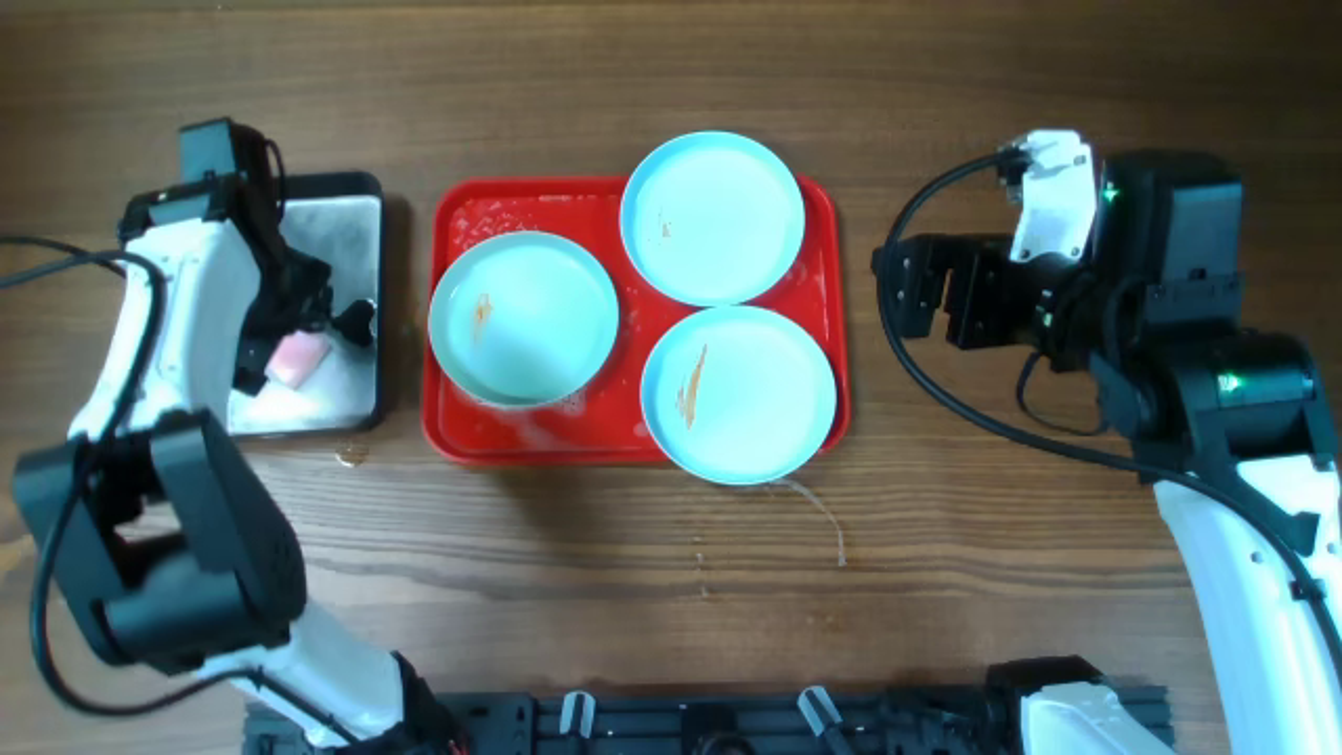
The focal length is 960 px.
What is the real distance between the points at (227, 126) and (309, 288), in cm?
15.4
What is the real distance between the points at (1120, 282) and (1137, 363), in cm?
5.5
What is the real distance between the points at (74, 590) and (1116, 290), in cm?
55.2
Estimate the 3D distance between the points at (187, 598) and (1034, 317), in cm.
47.9
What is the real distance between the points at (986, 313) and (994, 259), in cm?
3.5
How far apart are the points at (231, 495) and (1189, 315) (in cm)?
47.6
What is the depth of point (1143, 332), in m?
0.48
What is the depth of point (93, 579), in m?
0.45
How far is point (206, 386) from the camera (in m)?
0.50
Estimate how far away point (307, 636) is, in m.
0.56
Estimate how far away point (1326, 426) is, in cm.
43.1
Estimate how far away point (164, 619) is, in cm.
46.2
